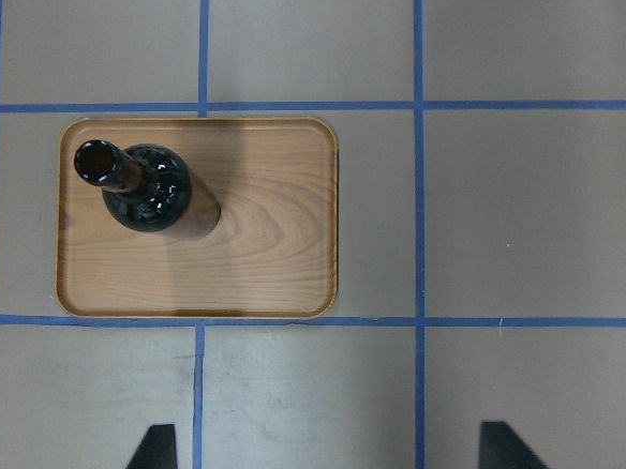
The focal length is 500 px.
Operator: By how much, and which way, is the tray at pixel column 267, row 260 off to the side of the gripper?
Robot: left: 3.3cm
Operator: Robot, how far forward along the gripper's axis is the tray at pixel column 267, row 260 from your fingertips?
Robot: 39.1cm
